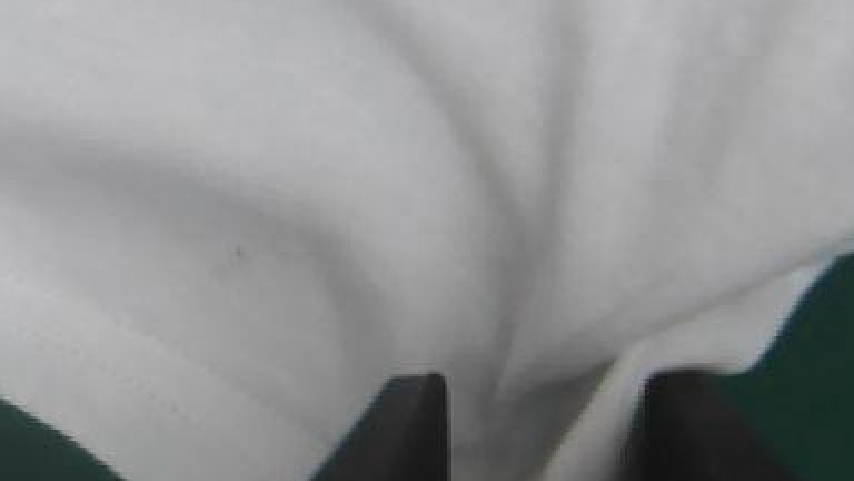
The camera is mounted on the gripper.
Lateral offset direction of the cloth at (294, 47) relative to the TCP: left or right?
Left.
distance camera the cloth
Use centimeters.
About 14.2 centimeters.
